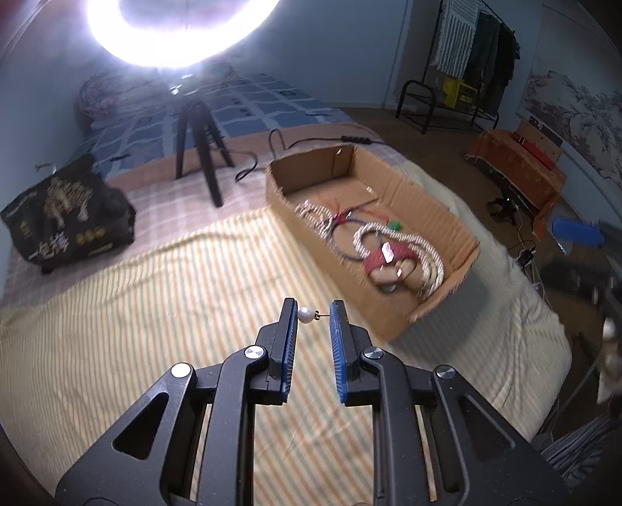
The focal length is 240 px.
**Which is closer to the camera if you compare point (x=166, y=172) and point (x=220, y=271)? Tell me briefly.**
Point (x=220, y=271), it seems.

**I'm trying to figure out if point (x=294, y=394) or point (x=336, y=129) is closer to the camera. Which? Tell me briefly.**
Point (x=294, y=394).

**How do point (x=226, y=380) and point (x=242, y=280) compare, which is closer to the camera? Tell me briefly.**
Point (x=226, y=380) is nearer the lens.

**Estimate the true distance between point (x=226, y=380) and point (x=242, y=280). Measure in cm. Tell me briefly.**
I'd say 20.3 centimetres.

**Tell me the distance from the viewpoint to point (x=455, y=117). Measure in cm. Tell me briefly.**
The camera is 210.0 centimetres from point (x=455, y=117).

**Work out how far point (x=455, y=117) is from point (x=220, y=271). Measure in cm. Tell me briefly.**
Roughly 294.5 centimetres.

